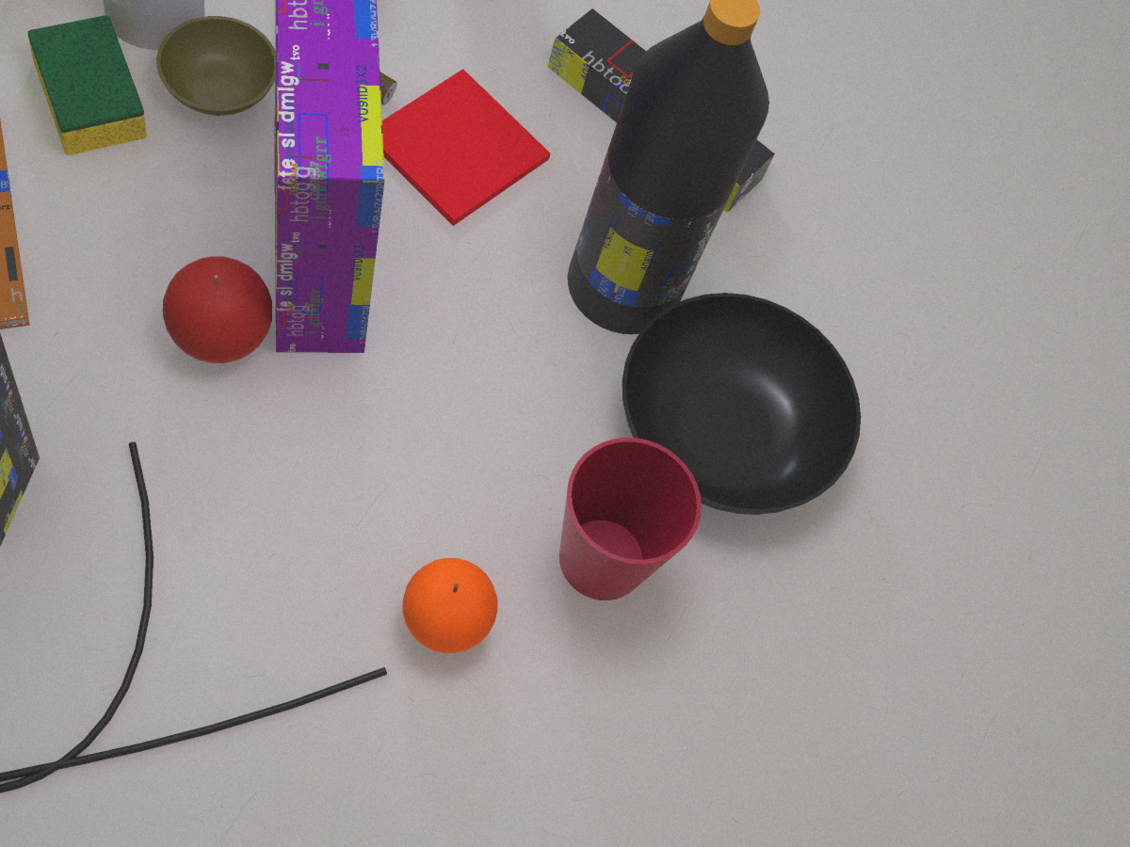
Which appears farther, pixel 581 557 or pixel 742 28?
pixel 581 557

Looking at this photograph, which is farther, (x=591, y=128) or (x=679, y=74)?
(x=591, y=128)

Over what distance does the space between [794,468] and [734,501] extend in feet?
0.191

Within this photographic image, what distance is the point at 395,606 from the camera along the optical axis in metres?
1.018

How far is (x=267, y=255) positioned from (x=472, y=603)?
1.055 ft

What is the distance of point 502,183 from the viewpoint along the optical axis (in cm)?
117.2

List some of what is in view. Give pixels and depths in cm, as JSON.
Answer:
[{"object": "bowl", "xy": [217, 65], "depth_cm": 117.9}, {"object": "box", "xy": [326, 172], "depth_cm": 90.1}]

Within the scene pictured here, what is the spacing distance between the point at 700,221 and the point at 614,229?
0.202ft

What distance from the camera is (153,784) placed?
941 millimetres

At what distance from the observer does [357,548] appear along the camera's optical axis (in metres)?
1.031

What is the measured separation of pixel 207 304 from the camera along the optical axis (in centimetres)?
101.8

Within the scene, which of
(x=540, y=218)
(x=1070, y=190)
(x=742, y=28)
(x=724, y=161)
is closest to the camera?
(x=742, y=28)

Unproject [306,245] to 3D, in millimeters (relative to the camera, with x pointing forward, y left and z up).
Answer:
(962, 163, 112)

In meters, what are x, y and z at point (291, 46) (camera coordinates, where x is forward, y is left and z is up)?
(0.937, 0.168, 0.231)

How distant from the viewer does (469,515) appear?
105.6 centimetres

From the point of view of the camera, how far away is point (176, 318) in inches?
40.33

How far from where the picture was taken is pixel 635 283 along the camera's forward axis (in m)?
1.078

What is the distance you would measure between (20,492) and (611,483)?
0.388 metres
